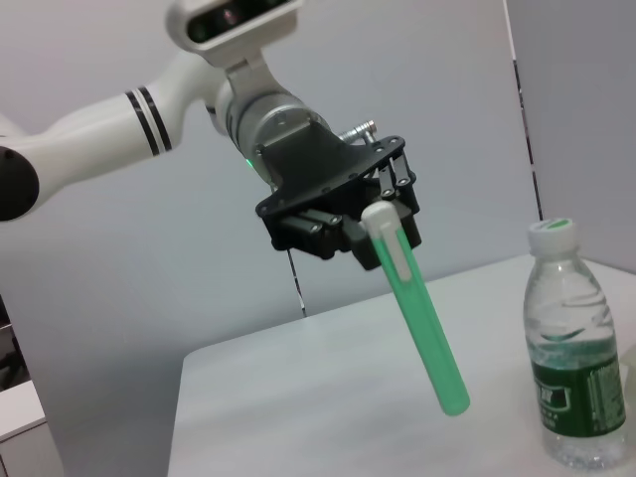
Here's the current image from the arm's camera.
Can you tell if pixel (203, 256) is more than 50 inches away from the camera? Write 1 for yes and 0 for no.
0
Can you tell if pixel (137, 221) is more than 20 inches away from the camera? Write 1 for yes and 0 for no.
1
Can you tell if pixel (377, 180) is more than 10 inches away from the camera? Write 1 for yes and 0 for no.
1
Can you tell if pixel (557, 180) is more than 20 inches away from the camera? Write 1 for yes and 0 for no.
1
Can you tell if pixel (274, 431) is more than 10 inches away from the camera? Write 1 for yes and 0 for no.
1
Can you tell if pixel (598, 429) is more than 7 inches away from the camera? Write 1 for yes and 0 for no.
1
